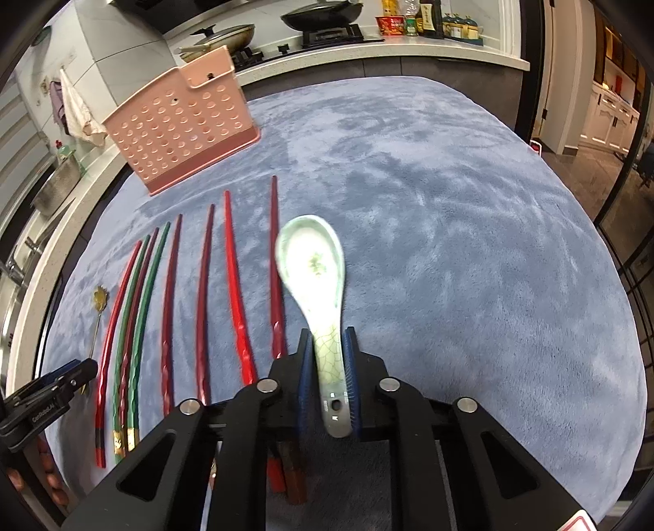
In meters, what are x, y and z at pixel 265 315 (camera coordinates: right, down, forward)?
(-0.038, 0.025, 0.148)

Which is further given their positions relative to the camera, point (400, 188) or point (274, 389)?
point (400, 188)

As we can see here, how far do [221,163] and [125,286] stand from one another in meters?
0.19

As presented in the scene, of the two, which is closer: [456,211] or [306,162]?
[456,211]

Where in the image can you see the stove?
[332,36]

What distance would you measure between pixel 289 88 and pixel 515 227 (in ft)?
2.50

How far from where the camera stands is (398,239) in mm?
154

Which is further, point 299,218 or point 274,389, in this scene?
point 299,218

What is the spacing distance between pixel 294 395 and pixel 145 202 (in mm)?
363

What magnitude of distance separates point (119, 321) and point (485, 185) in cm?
34.0

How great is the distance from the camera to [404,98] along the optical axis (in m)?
0.28

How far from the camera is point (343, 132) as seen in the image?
0.787 feet

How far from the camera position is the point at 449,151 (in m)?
0.19

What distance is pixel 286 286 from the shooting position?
0.508ft

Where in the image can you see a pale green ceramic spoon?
[312, 262]

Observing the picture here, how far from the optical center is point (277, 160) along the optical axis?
0.24m

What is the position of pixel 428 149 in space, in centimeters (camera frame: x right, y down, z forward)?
(9.0, -11.3, 19.5)

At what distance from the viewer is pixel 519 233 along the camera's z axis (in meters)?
0.13

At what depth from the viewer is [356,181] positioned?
0.624 ft
